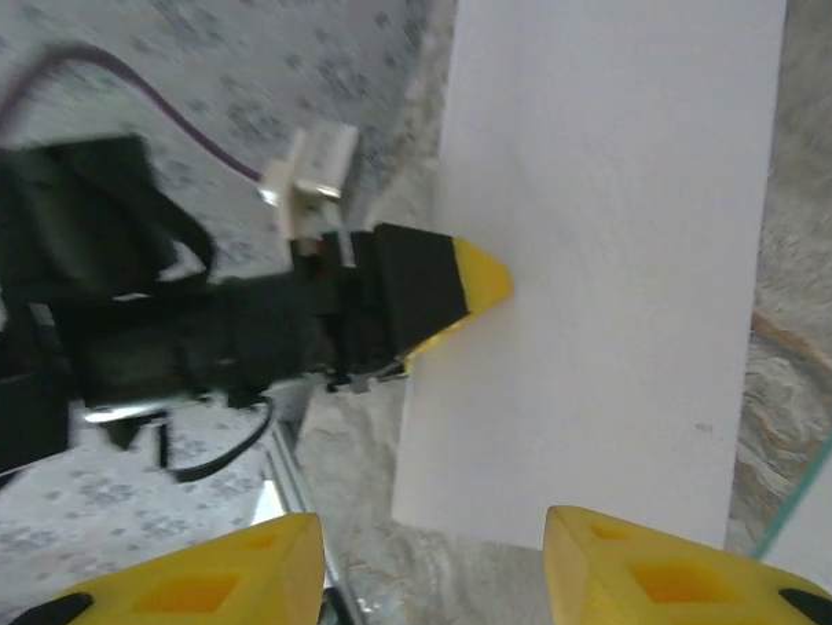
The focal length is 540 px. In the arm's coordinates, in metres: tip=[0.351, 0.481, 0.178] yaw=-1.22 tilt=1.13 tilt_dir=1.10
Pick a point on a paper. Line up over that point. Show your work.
Paper: pixel (608, 134)
Going straight down, the gripper lands at: (816, 504)
Gap right in the picture: about -0.054 m
Gap up in the picture: about 0.172 m
Picture right, in the arm's axes = (cos(yaw), sin(yaw)) = (cos(-1.22), sin(-1.22)) = (0.344, -0.939)
Picture up, in the arm's axes = (-sin(yaw), cos(yaw)) = (0.939, 0.344)
Move = gap right * picture right + gap up * picture up = -0.054 * (0.344, -0.939) + 0.172 * (0.939, 0.344) = (0.143, 0.110) m
New position = tip + move = (0.351, 0.481) + (0.143, 0.110) = (0.494, 0.591) m
Length of the move = sqrt(0.143^2 + 0.110^2) = 0.180 m
Already lined up (within 0.02 m)? 0.180 >= 0.02, so no
